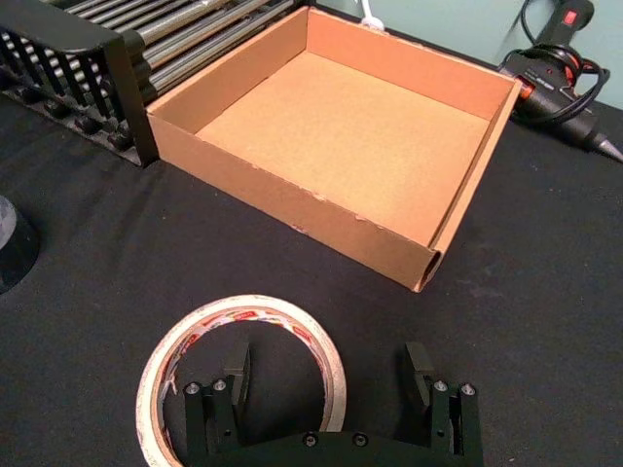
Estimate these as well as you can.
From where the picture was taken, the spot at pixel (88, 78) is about 23 centimetres away.
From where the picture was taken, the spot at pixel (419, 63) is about 33 centimetres away.
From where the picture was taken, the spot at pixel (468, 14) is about 38 centimetres away.
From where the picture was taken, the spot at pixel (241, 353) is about 17 centimetres away.
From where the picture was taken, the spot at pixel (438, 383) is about 16 centimetres away.
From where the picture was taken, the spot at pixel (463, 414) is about 15 centimetres away.
